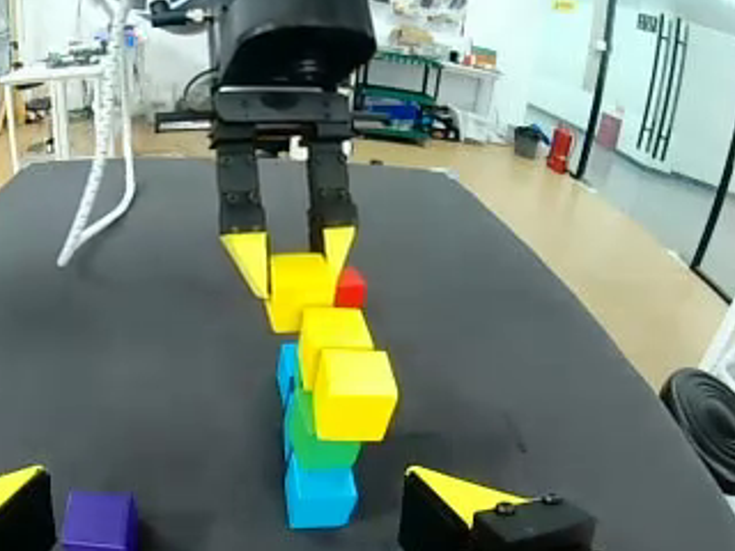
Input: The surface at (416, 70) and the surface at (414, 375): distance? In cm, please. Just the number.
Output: 433.0
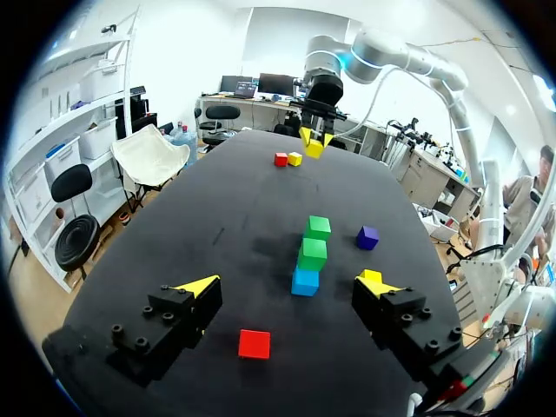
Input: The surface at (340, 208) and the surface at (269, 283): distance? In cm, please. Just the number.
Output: 24.9
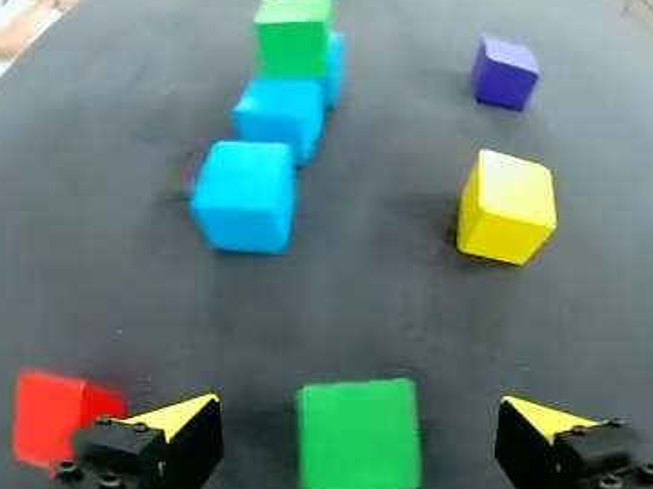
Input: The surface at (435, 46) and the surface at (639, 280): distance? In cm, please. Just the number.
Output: 19.5
